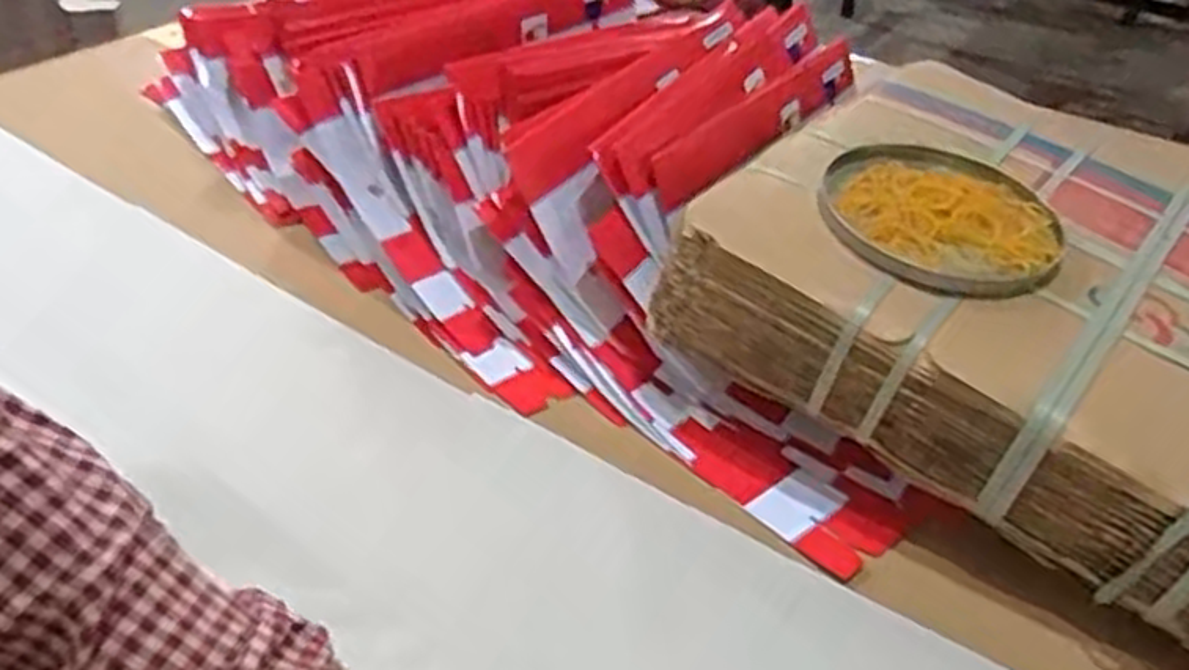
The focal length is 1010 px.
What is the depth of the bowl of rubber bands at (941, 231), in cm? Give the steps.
Edge pixels: (819, 187), (1063, 256)
Actual size ≈ 17.6 cm
Size in pixels = sqrt((1063 - 819)^2 + (256 - 187)^2) = 254 px
Distance = focal length * actual size / size in pixels = 1010 * 17.6 / 254 = 70.0 cm
